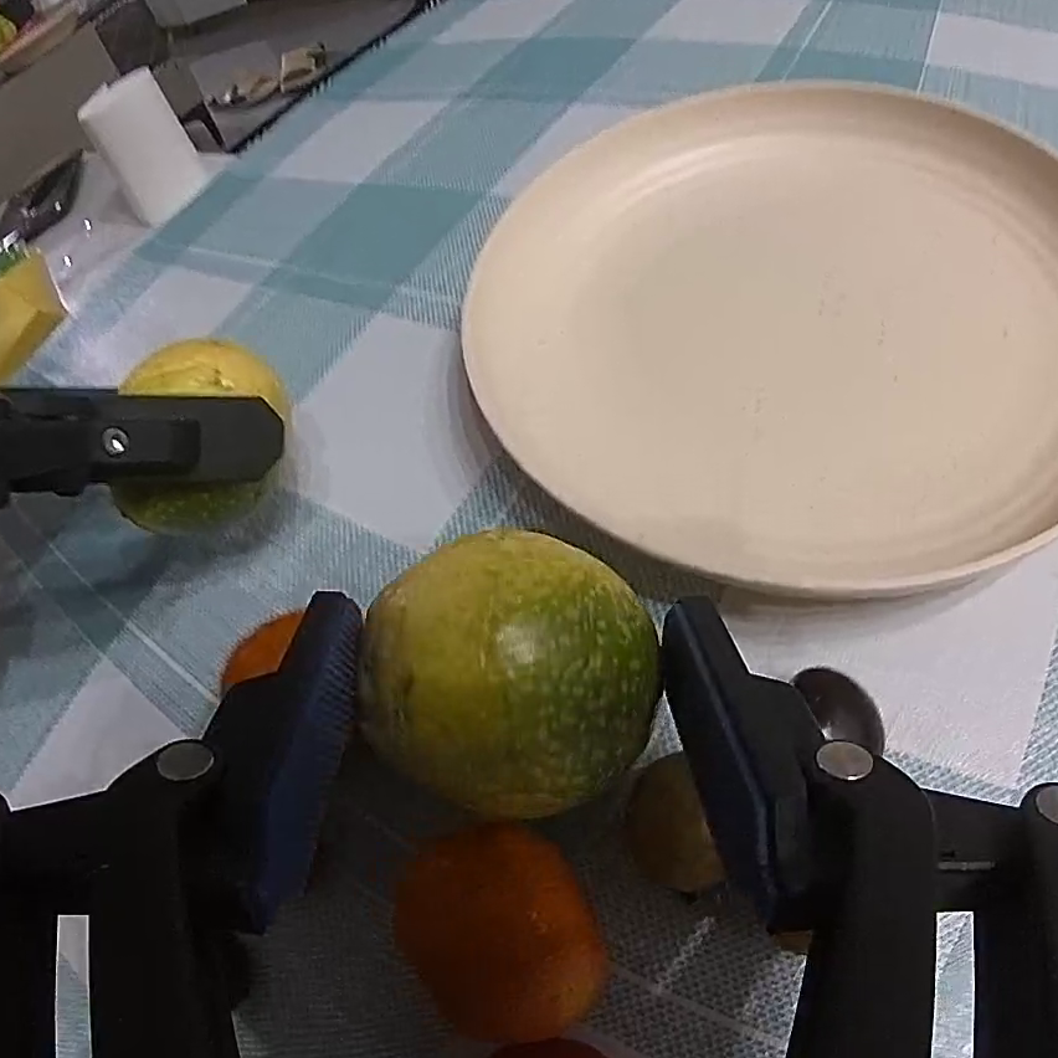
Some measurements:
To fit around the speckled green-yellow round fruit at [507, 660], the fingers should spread 4.7 centimetres.
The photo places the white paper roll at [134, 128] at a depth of 54.1 centimetres.
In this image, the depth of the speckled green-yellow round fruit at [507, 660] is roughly 10.2 centimetres.
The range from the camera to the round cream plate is 20.5 centimetres.
